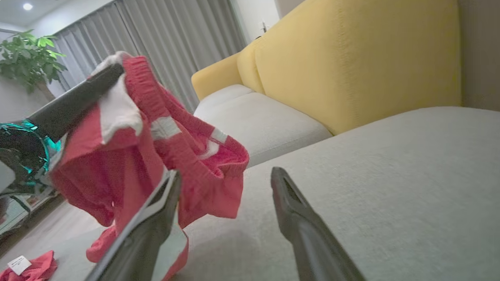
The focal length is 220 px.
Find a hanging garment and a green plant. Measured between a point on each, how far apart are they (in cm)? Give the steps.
Hanging garment: pixel (186, 158), depth ≈ 19.7 cm
Green plant: pixel (27, 53), depth ≈ 260.4 cm
Gap across the image ≈ 268.4 cm
Depth gap = 260.4 − 19.7 = 240.7 cm
Straight-line distance = √(gap across the image² + depth gap²) = √(268.4² + 240.7²) = 360.5 cm
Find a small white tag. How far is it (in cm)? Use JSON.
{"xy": [19, 264], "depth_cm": 38.7}
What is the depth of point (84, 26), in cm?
319.4
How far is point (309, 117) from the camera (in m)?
0.726
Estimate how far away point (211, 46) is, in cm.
337.3
